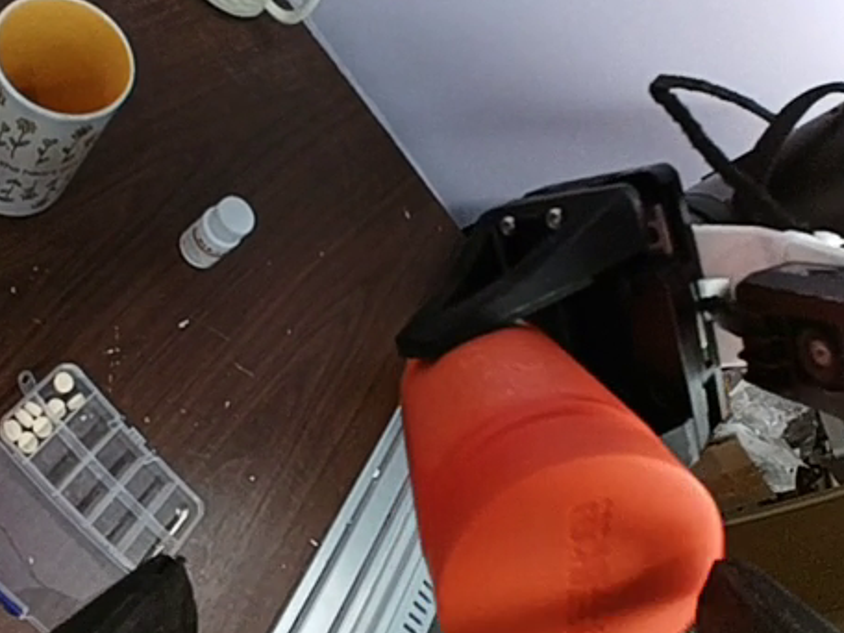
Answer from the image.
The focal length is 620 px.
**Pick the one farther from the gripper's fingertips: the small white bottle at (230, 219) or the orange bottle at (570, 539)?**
small white bottle

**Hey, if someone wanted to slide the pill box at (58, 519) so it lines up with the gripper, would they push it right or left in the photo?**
right

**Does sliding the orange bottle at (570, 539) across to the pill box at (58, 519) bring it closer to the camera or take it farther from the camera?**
farther

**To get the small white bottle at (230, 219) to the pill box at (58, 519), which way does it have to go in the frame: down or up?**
down

